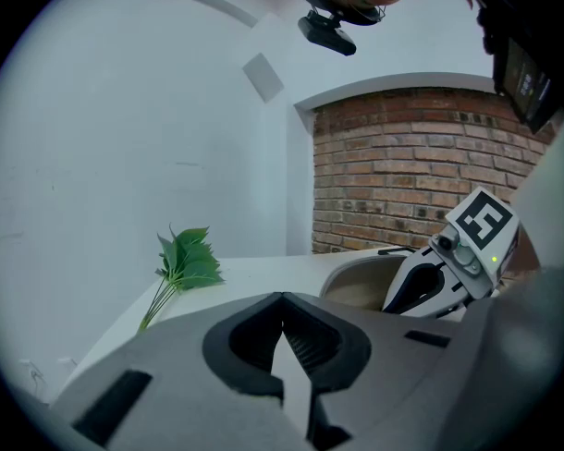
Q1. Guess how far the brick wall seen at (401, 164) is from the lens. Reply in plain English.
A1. It's about 44 cm away.

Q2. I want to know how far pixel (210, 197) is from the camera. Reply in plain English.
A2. 50 cm from the camera.

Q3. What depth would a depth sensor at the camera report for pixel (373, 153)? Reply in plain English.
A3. Pixel (373, 153) sits about 51 cm away.

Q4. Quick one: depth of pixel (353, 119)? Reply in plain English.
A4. 53 cm or so.

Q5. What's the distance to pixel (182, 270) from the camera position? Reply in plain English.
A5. The camera is 21 cm from pixel (182, 270).

